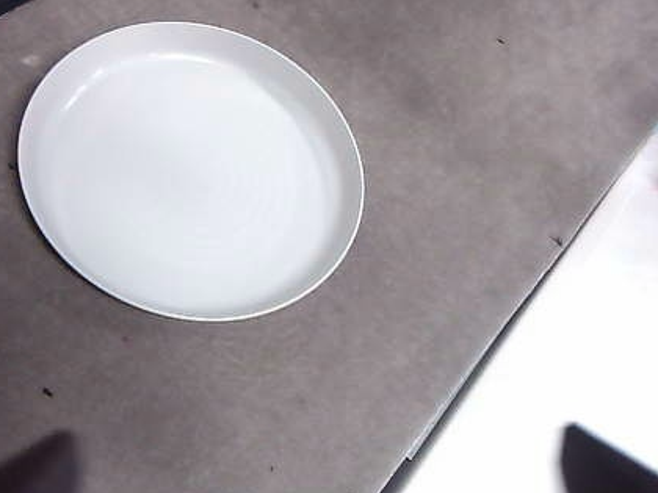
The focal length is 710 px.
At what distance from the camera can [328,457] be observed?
1.185 feet

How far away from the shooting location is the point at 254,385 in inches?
14.39

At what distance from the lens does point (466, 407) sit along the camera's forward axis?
399mm

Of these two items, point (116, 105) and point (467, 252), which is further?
point (467, 252)

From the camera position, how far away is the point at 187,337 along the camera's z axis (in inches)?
14.38

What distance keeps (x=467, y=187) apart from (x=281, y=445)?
21.1 centimetres

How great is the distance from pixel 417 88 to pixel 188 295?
22.3cm

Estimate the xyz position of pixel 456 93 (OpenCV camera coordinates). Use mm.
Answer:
(88, -106, 499)

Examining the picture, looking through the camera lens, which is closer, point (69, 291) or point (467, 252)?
point (69, 291)

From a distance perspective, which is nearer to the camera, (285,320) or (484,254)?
(285,320)

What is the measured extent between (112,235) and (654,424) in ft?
1.102

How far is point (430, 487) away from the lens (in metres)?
0.372

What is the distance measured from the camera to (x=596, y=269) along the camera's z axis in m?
0.470

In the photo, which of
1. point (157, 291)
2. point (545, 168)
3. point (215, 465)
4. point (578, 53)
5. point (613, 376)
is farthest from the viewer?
point (578, 53)

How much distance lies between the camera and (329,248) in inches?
15.93

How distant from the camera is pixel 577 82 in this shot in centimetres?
54.1

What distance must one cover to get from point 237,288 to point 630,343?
0.831ft

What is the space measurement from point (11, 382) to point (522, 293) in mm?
293

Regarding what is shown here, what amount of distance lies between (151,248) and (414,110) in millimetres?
205

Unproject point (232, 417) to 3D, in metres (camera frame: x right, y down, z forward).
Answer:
(-0.049, 0.086, 0.355)

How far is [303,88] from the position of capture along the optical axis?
0.441m

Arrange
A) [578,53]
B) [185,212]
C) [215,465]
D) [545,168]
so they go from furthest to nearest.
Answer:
[578,53], [545,168], [185,212], [215,465]

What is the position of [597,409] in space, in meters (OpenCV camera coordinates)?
(0.160, 0.098, 0.425)
